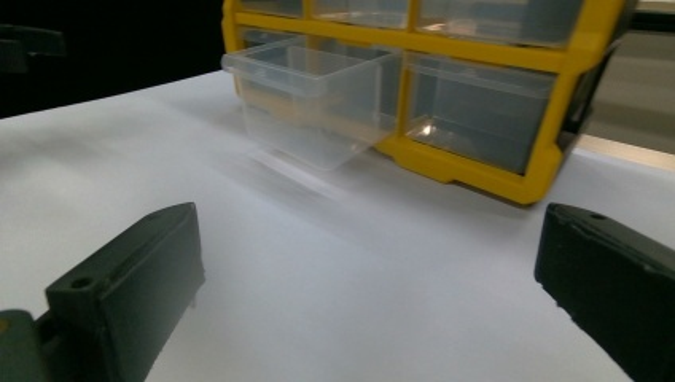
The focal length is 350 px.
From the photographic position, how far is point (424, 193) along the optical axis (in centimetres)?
30.4

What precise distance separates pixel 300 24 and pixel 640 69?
1.210 m

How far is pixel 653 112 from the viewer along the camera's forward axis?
1.078 meters

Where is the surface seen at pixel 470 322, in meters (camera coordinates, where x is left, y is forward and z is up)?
(-0.076, 0.195, -0.075)

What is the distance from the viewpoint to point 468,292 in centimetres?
21.3

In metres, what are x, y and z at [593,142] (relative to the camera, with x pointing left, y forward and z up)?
(-0.298, 0.399, 0.056)

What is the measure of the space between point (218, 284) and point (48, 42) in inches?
13.35

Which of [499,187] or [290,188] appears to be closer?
[499,187]

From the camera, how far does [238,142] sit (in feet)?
1.279

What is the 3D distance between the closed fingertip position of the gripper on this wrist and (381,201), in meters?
0.185

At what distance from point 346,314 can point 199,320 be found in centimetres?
8.4

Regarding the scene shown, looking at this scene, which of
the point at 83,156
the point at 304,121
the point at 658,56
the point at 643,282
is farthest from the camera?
the point at 658,56

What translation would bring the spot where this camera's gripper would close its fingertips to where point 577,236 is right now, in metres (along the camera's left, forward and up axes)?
(-0.045, -0.035, -0.004)

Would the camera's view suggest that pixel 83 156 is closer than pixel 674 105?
Yes

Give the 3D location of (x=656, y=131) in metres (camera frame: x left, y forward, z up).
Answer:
(-1.017, 1.093, 0.188)

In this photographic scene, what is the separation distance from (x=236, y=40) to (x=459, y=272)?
38.3 centimetres

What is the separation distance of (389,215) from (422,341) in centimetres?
11.1

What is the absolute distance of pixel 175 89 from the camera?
553 millimetres

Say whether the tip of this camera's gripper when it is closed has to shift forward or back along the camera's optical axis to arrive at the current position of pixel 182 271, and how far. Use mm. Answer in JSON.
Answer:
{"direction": "back", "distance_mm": 34}

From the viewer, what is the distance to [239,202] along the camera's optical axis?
29.2 centimetres

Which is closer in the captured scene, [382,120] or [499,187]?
[499,187]

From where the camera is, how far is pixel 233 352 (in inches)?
7.12

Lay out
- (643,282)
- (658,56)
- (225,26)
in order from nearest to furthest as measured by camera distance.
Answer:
1. (643,282)
2. (225,26)
3. (658,56)

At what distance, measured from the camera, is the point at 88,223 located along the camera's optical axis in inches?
10.57

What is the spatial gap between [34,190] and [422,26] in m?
0.367

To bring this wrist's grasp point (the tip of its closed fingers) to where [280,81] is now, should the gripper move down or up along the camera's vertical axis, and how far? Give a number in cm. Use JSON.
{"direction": "up", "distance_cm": 8.8}

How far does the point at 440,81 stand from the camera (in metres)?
0.294
